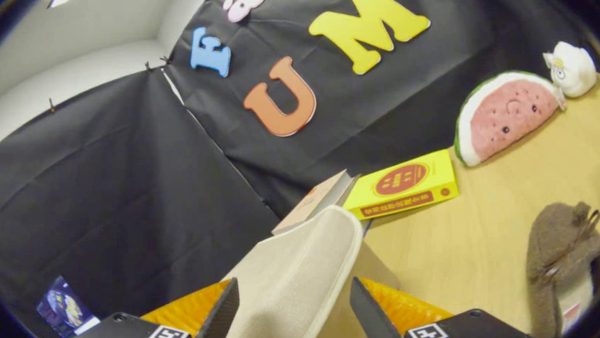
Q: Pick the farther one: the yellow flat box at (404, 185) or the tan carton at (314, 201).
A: the tan carton
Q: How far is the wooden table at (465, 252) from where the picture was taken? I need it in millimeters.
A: 234 millimeters
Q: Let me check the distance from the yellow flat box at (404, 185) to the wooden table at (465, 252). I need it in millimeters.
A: 233 millimeters
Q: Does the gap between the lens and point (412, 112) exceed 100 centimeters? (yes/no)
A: no
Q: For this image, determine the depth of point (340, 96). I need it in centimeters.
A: 79 centimeters
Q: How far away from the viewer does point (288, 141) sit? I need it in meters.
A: 0.98 meters
